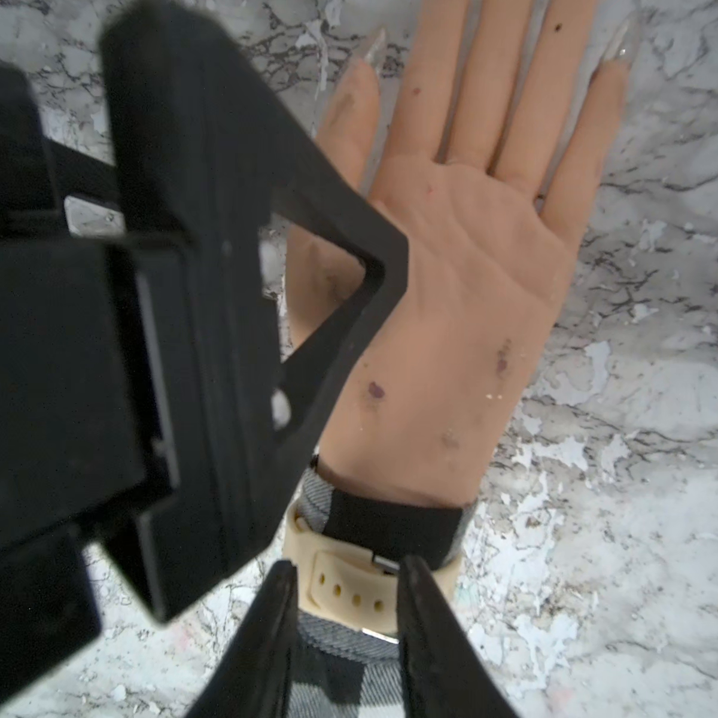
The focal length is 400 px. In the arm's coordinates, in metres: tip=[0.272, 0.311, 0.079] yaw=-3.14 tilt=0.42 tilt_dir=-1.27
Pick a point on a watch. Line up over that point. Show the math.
Watch: at (344, 593)
Spot straight below the gripper: (360, 476)
Gap right in the picture ≈ 0.000 m
Gap up in the picture ≈ -0.009 m
Picture right, in the arm's axes = (cos(yaw), sin(yaw)) = (cos(-3.14), sin(-3.14)) = (-1.000, -0.002)
Picture up, in the arm's axes = (-sin(yaw), cos(yaw)) = (0.002, -1.000)
Move = gap right × picture right + gap up × picture up = 0.000 × (-1.000, -0.002) + (-0.009) × (0.002, -1.000) = (0.000, 0.009) m
New position = tip + move = (0.272, 0.311) + (0.000, 0.009) = (0.272, 0.320) m
Length of the move = √(0.000² + 0.009²) = 0.009 m
Already lined up (within 0.02 m)? 0.009 < 0.02, so yes
